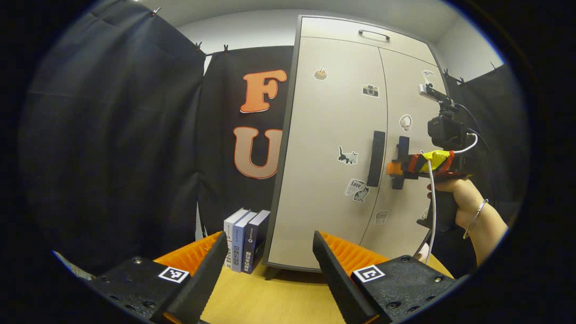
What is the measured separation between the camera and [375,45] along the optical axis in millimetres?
376

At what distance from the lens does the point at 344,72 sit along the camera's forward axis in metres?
0.396

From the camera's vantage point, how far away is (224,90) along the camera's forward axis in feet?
3.129

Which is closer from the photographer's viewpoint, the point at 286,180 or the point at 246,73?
the point at 286,180

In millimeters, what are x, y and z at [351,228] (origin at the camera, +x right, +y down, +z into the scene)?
(183, 215, 431)

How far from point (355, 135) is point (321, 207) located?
227mm

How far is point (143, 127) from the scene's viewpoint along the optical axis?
534 mm

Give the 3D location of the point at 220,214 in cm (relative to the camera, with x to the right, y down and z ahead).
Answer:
(-44.7, 41.5, 105.3)

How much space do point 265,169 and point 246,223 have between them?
1.681 feet

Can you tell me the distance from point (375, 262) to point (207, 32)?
1.666 meters

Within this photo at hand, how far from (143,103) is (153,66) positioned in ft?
0.720

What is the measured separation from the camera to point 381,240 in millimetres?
421

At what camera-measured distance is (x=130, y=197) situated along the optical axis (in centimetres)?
49.0

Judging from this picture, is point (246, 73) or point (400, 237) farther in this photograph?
point (246, 73)

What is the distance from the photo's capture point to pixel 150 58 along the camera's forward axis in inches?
17.23

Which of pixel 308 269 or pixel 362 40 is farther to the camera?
pixel 308 269

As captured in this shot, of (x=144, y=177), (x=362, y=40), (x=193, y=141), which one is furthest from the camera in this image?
(x=193, y=141)

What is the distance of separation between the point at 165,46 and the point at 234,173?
948mm

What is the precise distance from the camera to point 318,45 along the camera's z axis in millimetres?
401

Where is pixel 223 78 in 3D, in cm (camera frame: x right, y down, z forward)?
(-41.4, -62.4, 94.1)

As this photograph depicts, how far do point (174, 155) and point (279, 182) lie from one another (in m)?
0.714

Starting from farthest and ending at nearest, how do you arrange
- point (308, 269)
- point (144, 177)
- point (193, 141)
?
1. point (193, 141)
2. point (144, 177)
3. point (308, 269)

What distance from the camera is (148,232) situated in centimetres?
58.9
